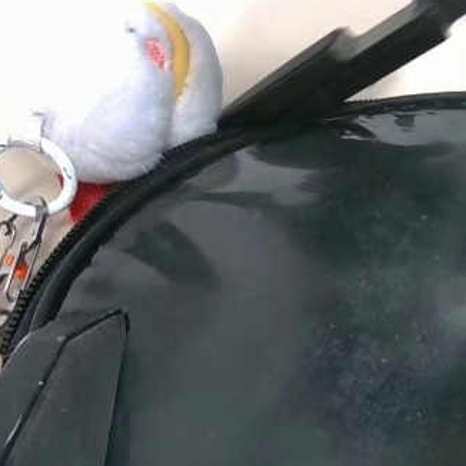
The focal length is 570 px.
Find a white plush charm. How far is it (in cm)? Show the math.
Position in the image: (139, 92)
Edges: (87, 42), (160, 156)
Size in the image = sqrt((160 - 87)^2 + (156 - 42)^2) = 135 px
True size: about 3.1 cm
Distance = focal length * true size / size in the image = 570 * 3.1 / 135 = 13.1 cm
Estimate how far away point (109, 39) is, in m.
0.133
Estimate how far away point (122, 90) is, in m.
0.133
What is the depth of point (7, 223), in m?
0.140
